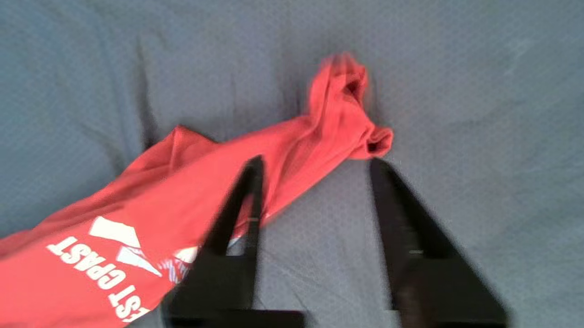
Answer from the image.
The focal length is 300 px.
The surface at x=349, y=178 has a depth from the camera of 30.3 cm.
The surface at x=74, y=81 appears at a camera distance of 28.5 cm.
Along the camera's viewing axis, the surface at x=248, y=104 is 29.1 cm out.
